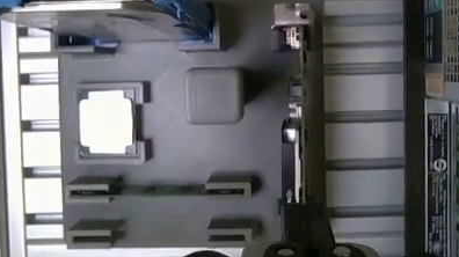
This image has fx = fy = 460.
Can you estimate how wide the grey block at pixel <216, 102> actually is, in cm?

2.9cm.

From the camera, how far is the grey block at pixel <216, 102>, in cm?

23.3cm.

